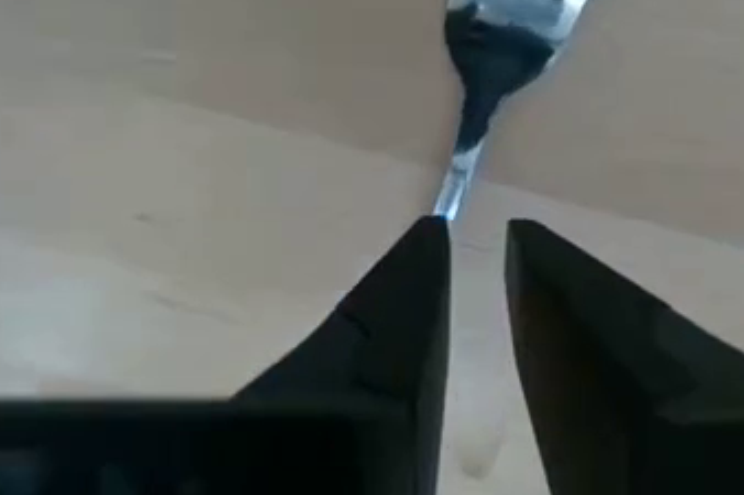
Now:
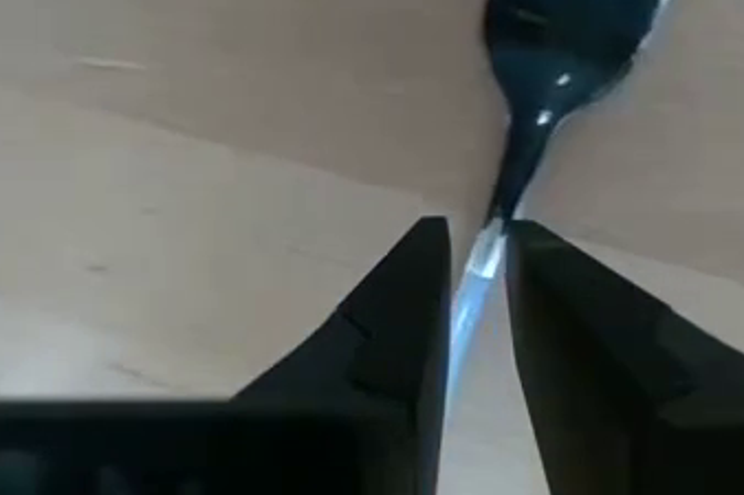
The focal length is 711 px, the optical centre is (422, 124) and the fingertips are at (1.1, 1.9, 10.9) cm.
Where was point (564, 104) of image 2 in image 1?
[505, 87]
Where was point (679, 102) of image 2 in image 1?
[593, 83]
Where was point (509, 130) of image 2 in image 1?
[464, 107]
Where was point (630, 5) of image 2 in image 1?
[552, 16]
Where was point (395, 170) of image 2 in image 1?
[373, 136]
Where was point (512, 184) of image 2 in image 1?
[466, 146]
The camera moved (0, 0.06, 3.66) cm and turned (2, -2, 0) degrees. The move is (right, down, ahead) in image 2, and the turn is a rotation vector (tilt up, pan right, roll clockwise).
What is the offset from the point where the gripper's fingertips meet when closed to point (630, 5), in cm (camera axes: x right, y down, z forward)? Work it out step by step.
In image 1: (552, 16)
Lens distortion: small
With the camera's turn undone = (552, 16) rotated by (-2, 2, 0) degrees = (577, 41)
Parallax in x = 577 − 630 = -53 px
Pixels from centre = 577 − 422 = 155 px
Depth = (focal length × move right − pixels from centre × move ahead) ÷ parallax = (711 × 0 − 155 × 3.66) ÷ (-53) = (0 − 567.3) ÷ (-53) = -567.3 ÷ (-53) = 10.7 cm
Right of the camera = (x − centre x) × depth ÷ focal length = (630 − 422) × 10.7 ÷ 711 = 3.1 cm
Down from the camera = (y − centre y) × depth ÷ focal length = (5 − 124) × 10.7 ÷ 711 = -1.8 cm
From the fingertips = (right, down, depth) − fingertips = (3.1, -1.8, 10.7) − (1.1, 1.9, 10.9) = (2.0, -3.7, -0.2) cm
Between the fingers? no
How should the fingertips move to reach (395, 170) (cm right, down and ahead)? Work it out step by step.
In image 1: (373, 136)
Lens distortion: small
With the camera's turn undone = (373, 136) rotated by (-2, 2, 0) degrees = (398, 161)
Parallax in y = 161 − 170 = -9 px, too small to triangulate
Estimated depth ≈ 11.8 cm
Right of the camera = (x − centre x) × depth ÷ focal length = (395 − 422) × 11.8 ÷ 711 = -0.4 cm
Down from the camera = (y − centre y) × depth ÷ focal length = (170 − 124) × 11.8 ÷ 711 = 0.8 cm
From the fingertips = (right, down, depth) − fingertips = (-0.4, 0.8, 11.8) − (1.1, 1.9, 10.9) = (-1.5, -1.1, 0.9) cm
Between the fingers? maybe
